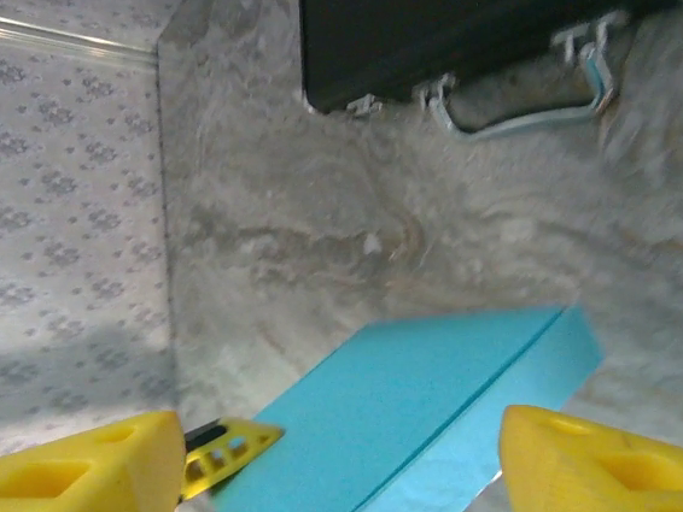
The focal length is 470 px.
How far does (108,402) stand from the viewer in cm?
75.8

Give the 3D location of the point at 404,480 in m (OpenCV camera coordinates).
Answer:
(0.021, 0.075, 0.157)

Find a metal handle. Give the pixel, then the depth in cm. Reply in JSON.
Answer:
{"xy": [531, 121], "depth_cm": 26.5}

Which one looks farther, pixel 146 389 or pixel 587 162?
pixel 146 389

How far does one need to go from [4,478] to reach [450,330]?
0.690ft

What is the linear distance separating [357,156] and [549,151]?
0.565 feet

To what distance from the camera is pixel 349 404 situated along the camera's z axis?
24.0cm

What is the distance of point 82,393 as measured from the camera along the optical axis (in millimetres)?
738

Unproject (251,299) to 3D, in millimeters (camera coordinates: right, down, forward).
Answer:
(-109, 53, 570)

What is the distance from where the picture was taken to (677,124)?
21.8cm

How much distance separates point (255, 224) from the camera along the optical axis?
1.818ft

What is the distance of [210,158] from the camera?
65.2 centimetres

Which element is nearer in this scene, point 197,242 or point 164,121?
point 197,242

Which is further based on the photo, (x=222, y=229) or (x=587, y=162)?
(x=222, y=229)

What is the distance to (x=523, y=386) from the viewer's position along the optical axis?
0.585 ft

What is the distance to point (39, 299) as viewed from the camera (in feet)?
2.351

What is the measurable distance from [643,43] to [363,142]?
211mm
